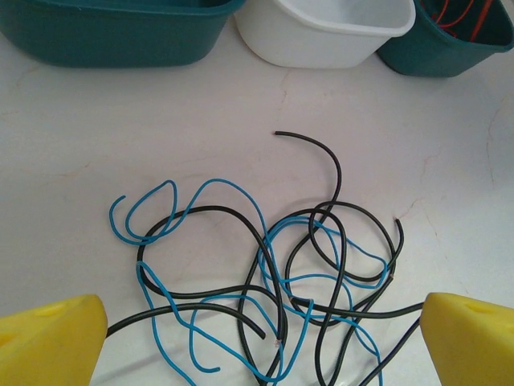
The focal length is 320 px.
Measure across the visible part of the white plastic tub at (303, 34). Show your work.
True size ≈ 13.7 cm
Opposite edges: (241, 34), (404, 34)
Size in pixels = 404 - 241 = 163 px
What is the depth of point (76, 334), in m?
0.081
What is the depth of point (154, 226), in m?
0.195
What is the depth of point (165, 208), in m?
0.202
